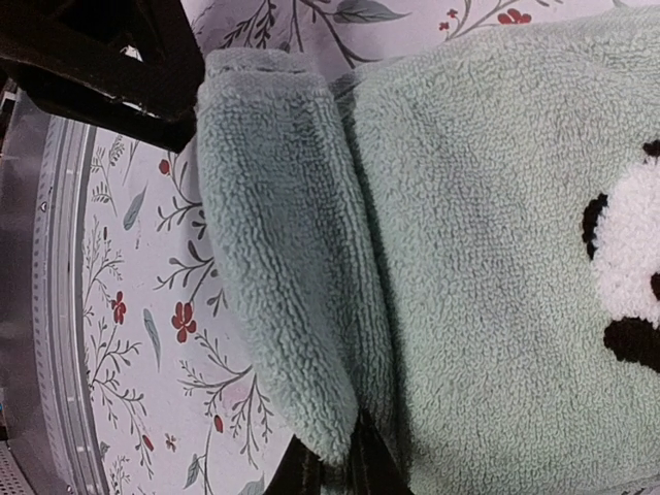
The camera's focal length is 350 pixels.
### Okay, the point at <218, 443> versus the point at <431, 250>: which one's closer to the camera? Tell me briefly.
The point at <431, 250>, it seems.

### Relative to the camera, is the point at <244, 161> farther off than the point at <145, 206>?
no

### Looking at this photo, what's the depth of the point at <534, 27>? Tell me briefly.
Maybe 3 in.

